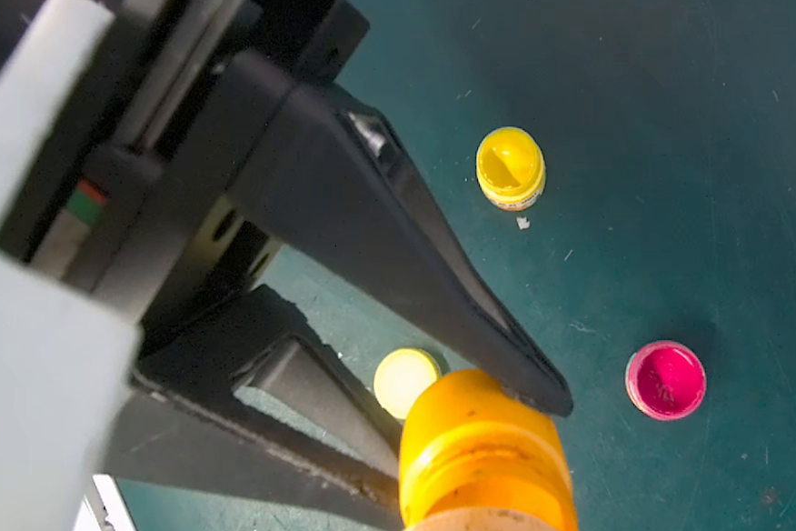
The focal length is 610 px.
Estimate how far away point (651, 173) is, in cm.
31.4
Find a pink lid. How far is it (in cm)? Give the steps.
Position in the image: (664, 373)
Edge pixels: (626, 380), (706, 380)
Size in the image = 706 - 626 = 80 px
Real size ≈ 3.5 cm
Depth = focal length * real size / size in the image = 610 * 3.5 / 80 = 26.7 cm
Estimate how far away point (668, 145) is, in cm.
31.4
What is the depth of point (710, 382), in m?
0.296
